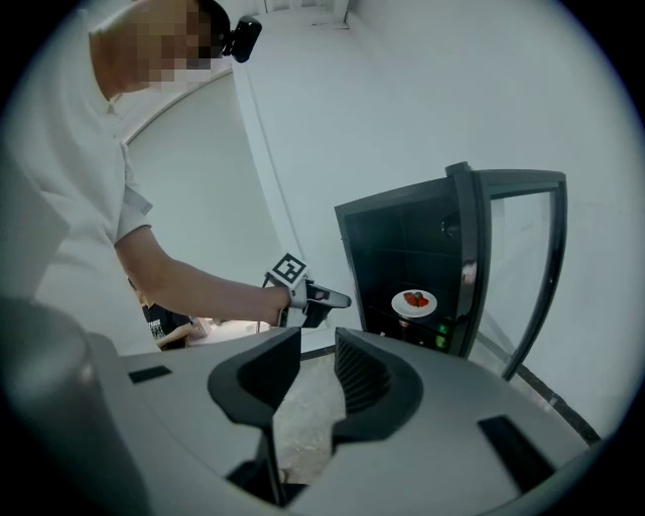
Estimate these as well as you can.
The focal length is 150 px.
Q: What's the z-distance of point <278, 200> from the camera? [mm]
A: approximately 800 millimetres
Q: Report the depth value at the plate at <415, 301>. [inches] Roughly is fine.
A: approximately 18 inches
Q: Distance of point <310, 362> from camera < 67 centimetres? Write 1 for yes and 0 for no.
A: 0
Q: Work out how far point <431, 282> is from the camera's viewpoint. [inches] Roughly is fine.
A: approximately 21 inches
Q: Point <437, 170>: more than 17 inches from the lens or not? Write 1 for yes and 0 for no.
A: 1
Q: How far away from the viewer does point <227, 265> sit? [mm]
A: approximately 1028 millimetres
